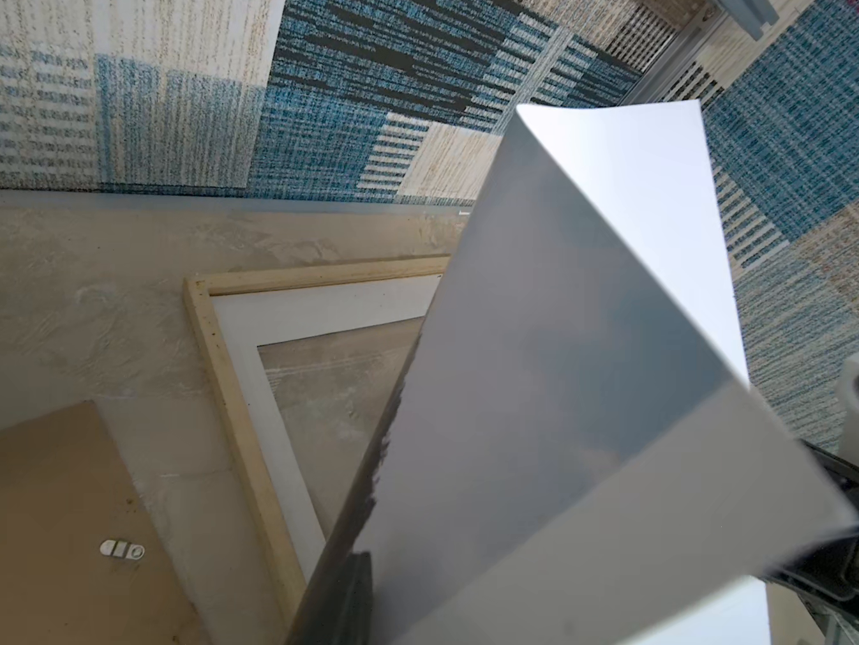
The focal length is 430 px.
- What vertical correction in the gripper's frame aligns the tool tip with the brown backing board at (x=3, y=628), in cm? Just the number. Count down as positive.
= 13.8
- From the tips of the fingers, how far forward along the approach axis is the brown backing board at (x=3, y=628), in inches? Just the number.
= 2.9
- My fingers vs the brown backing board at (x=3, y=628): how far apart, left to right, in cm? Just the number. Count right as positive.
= -21.8
